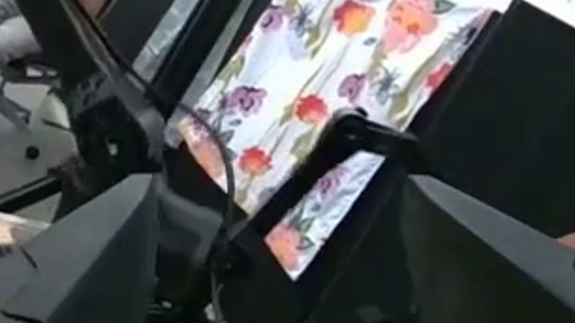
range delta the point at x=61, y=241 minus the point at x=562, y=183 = -1.7 metres.
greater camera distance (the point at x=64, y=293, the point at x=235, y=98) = The point at x=235, y=98.
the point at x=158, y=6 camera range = 3.8 metres.
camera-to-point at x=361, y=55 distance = 2.6 metres.
